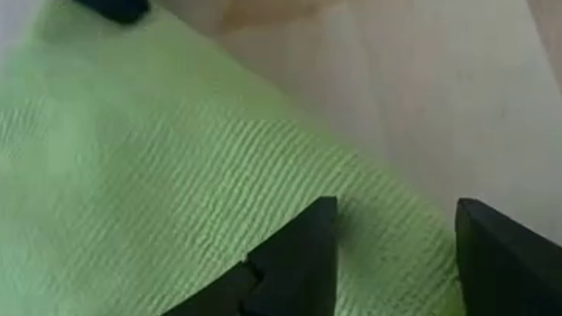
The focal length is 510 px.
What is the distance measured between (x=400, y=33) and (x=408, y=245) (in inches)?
2.34

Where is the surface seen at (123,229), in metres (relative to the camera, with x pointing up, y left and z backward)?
(-0.018, 0.039, -0.134)

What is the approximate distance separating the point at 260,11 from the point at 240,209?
6.2 centimetres

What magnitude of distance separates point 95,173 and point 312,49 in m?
0.067

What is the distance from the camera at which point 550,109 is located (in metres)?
0.118

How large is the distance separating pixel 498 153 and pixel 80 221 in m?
0.108

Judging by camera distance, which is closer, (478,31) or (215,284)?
(215,284)

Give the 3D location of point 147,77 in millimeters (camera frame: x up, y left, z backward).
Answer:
(22, 36, -142)

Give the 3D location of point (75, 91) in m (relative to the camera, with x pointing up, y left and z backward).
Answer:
(0.019, 0.057, -0.150)

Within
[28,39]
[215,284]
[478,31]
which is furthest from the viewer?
[28,39]

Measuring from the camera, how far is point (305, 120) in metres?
0.127

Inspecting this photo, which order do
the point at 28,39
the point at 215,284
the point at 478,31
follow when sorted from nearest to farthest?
the point at 215,284 → the point at 478,31 → the point at 28,39

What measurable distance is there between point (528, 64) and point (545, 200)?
0.035m

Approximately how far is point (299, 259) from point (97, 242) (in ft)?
0.252

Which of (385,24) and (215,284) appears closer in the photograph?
(215,284)

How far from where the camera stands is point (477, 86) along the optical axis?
0.410 feet

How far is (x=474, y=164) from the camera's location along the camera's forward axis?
12.1 cm

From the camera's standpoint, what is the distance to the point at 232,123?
0.129m

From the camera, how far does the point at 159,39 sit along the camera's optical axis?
145 millimetres

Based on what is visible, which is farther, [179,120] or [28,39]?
[28,39]

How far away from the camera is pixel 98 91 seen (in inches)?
5.76

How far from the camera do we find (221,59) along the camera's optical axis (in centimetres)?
14.0

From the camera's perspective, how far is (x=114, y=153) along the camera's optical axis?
13.9 centimetres
